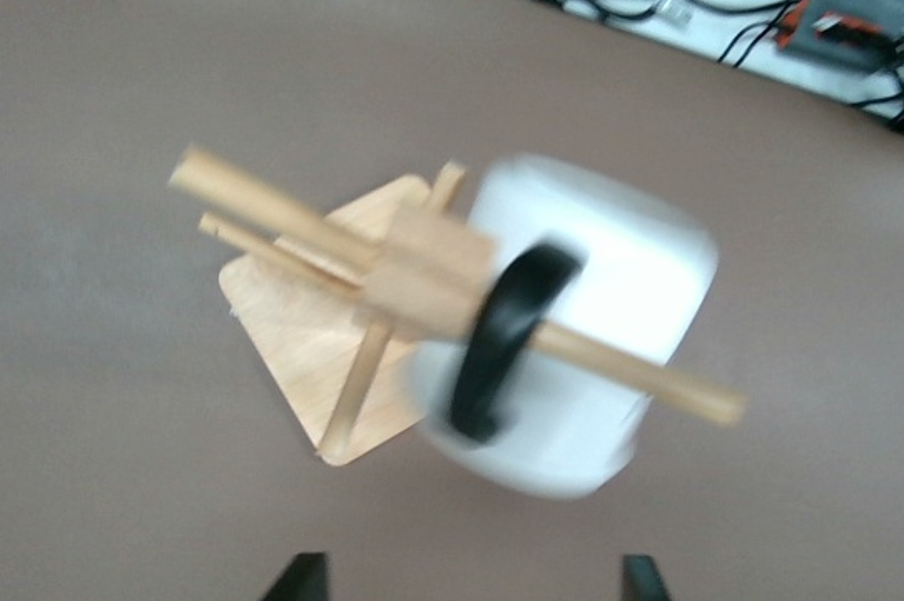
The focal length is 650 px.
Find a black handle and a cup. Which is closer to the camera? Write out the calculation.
Black handle: pixel (498, 344), depth ≈ 15.9 cm
Cup: pixel (572, 324), depth ≈ 19.3 cm
Depths: 15.9 < 19.3
Closer: black handle
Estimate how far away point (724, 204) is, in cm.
54.3
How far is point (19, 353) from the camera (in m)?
0.421
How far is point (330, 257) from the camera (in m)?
0.156
